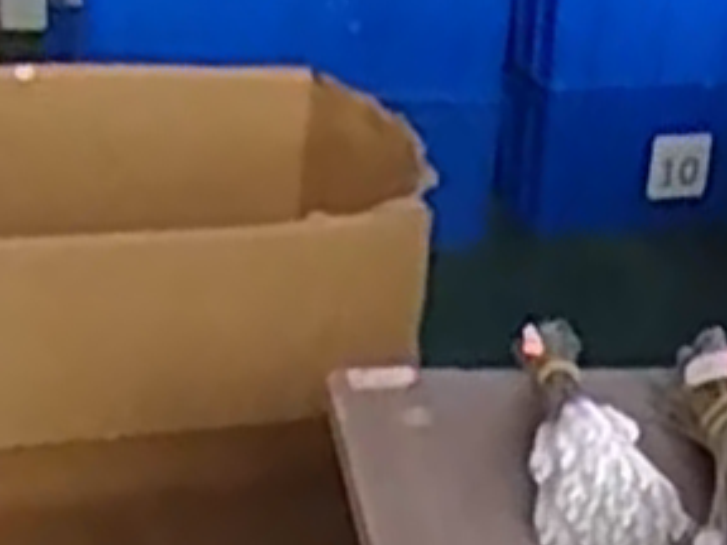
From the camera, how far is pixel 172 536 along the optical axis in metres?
1.906

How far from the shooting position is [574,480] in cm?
74.0

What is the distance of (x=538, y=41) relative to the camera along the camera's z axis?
261.5cm

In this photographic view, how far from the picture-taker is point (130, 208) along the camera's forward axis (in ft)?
7.003

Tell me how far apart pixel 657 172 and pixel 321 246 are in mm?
1148

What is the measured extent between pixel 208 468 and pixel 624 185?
3.720 ft

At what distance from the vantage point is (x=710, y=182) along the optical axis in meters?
2.786

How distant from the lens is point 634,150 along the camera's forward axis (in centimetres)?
274.7

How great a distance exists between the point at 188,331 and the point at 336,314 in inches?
5.57

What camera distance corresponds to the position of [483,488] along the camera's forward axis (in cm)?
81.5

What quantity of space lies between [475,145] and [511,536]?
6.353 feet

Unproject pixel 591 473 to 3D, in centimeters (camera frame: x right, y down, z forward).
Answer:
(9.1, 8.0, 73.9)

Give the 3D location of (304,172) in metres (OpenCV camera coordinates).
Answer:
(-0.065, -0.110, 2.086)

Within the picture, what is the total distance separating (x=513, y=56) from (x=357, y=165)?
0.665 metres

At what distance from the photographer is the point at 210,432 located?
5.917ft

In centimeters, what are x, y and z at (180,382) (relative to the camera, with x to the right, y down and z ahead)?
(-16.9, 10.2, 174.1)

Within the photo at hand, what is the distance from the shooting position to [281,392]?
1.784m
